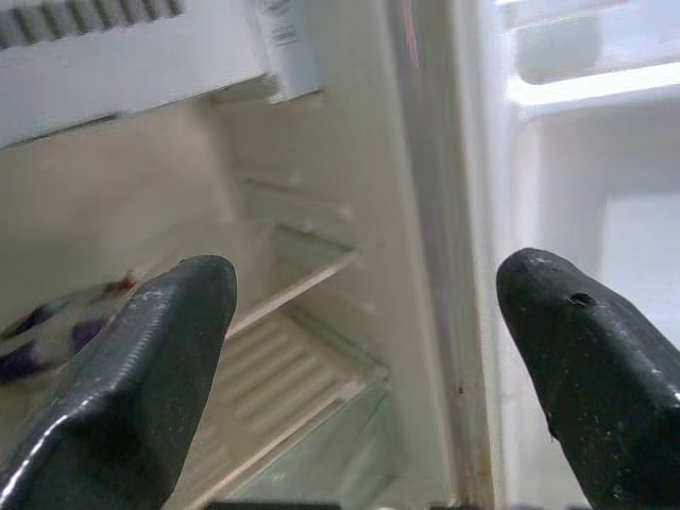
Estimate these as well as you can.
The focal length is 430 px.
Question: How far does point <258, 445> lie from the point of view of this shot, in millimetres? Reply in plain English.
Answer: 485mm or so.

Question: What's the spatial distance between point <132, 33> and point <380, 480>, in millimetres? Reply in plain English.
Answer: Close to 644mm.

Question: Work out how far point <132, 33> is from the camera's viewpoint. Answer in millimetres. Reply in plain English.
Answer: Depth: 297mm.

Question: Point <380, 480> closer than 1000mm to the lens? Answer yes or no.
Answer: yes

